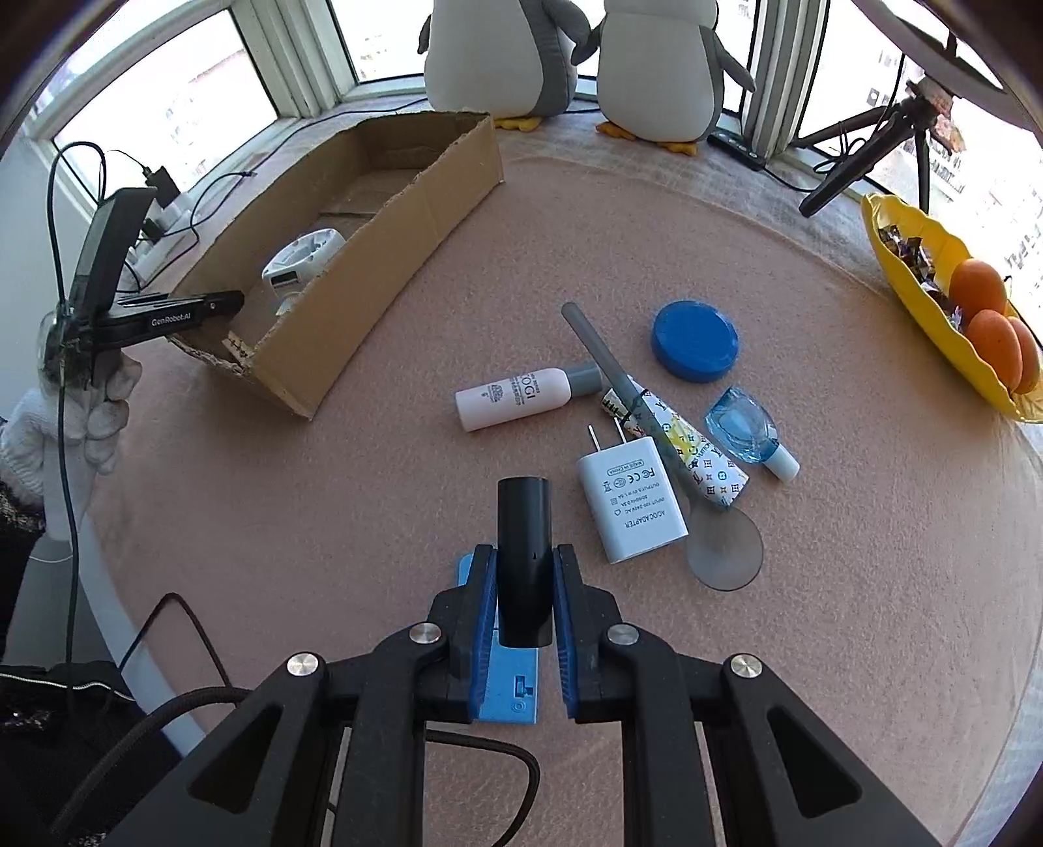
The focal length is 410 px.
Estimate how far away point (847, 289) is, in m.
0.221
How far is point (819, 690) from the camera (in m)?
0.139
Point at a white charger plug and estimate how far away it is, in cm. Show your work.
Location: (624, 481)
Edge pixels: (612, 446), (649, 550)
Apparent size = √((649 − 612)² + (550 − 446)²) = 110 px
Real size ≈ 4.7 cm
Distance = focal length × real size / apparent size = 410 × 4.7 / 110 = 17.5 cm
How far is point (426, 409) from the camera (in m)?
0.213
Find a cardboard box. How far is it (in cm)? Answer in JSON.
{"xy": [392, 180], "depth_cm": 29.9}
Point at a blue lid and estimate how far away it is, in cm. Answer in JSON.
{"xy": [693, 339], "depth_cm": 19.9}
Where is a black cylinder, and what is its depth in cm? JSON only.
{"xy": [523, 539], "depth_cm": 11.6}
